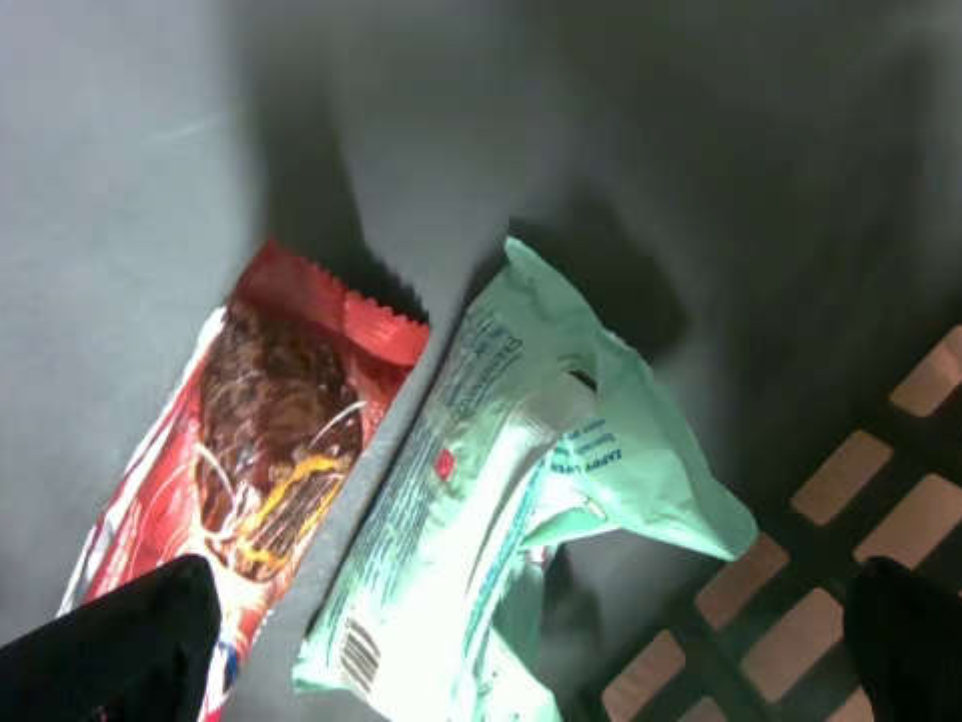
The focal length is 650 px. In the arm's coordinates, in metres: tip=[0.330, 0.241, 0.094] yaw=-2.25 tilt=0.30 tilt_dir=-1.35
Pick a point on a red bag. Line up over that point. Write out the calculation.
Red bag: at (305, 357)
Going straight down, the gripper lands at: (495, 506)
Gap right in the image ≈ -0.036 m
Gap up in the image ≈ 0.025 m
Image right, in the arm's axes = (cos(yaw), sin(yaw)) = (cos(-2.25), sin(-2.25)) = (-0.628, -0.778)
Image up, in the arm's axes = (-sin(yaw), cos(yaw)) = (0.778, -0.628)
Move = gap right * image right + gap up * image up = -0.036 * (-0.628, -0.778) + 0.025 * (0.778, -0.628) = (0.042, 0.012) m
Goal = tip + move = (0.330, 0.241) + (0.042, 0.012) = (0.372, 0.253) m
Length of the move = sqrt(0.042^2 + 0.012^2) = 0.044 m
Lined up before moving (within 0.02 m)? 0.044 >= 0.02, so no
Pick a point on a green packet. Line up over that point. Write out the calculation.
Green packet: at (546, 462)
Going straight down, the gripper lands at: (495, 506)
Gap right in the image ≈ 0.009 m
Gap up in the image ≈ 0.009 m
Image right, in the arm's axes = (cos(yaw), sin(yaw)) = (cos(-2.25), sin(-2.25)) = (-0.628, -0.778)
Image up, in the arm's axes = (-sin(yaw), cos(yaw)) = (0.778, -0.628)
Move = gap right * image right + gap up * image up = 0.009 * (-0.628, -0.778) + 0.009 * (0.778, -0.628) = (0.001, -0.013) m
Goal = tip + move = (0.330, 0.241) + (0.001, -0.013) = (0.331, 0.228) m
Length of the move = sqrt(0.001^2 + (-0.013)^2) = 0.013 m
Lined up before moving (within 0.02 m)? 0.013 < 0.02, so yes
